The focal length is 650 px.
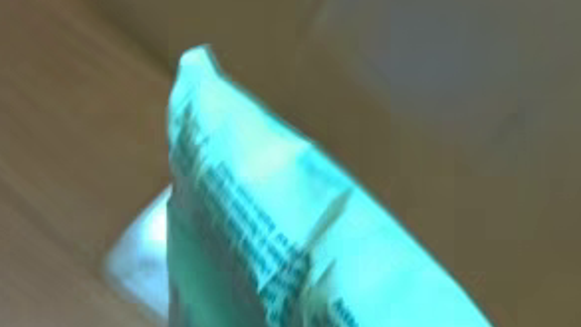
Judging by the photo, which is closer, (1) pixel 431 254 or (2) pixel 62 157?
(2) pixel 62 157

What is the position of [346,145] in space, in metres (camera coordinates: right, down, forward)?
(0.045, -0.014, 0.507)

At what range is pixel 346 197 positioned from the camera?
0.100 metres

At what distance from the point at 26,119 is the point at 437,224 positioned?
1.015 feet

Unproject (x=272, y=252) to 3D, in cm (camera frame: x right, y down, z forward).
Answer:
(-0.2, 1.4, 9.9)

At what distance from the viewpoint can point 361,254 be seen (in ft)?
0.299

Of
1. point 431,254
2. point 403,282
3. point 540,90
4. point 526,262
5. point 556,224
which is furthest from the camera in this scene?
point 431,254

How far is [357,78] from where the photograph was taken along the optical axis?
467mm

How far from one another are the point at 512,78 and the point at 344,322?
1.143 feet

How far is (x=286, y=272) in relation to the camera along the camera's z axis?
96 millimetres

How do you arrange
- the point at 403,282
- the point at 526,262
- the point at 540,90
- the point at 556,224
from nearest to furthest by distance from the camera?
1. the point at 403,282
2. the point at 540,90
3. the point at 556,224
4. the point at 526,262

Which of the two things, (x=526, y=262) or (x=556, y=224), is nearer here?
(x=556, y=224)

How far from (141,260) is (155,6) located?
0.703ft

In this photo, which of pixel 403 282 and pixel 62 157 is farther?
pixel 62 157

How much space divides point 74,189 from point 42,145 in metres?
0.040

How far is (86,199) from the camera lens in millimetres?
466

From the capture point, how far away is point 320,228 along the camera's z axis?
0.097m

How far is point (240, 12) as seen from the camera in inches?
19.65

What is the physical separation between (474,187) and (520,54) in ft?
0.365

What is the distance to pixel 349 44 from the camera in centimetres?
45.6

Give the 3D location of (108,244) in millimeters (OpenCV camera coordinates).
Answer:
(-120, 56, 452)

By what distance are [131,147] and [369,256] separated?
0.433m

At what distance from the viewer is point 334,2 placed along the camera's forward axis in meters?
0.446
